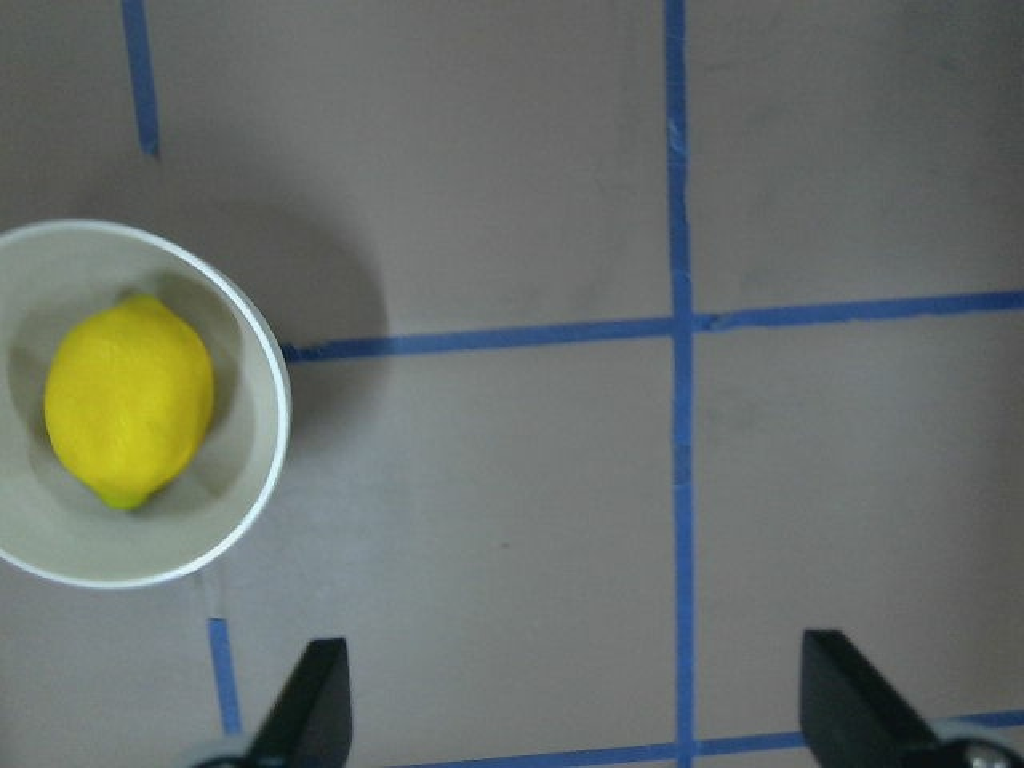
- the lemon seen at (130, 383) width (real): 7 cm
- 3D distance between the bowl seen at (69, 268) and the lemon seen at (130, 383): 6 cm
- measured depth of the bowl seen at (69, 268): 32 cm
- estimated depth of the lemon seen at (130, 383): 31 cm
